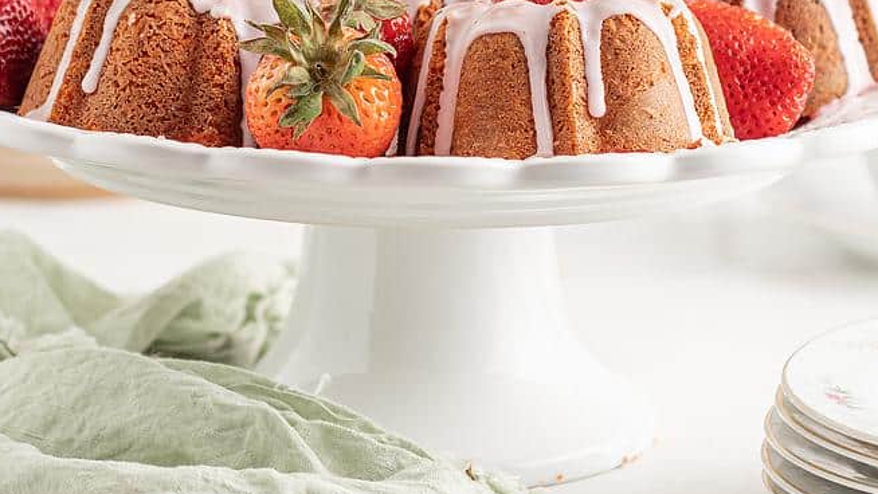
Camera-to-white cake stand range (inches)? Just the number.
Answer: 33.2
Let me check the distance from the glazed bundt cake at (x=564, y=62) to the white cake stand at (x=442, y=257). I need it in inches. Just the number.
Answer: 3.5
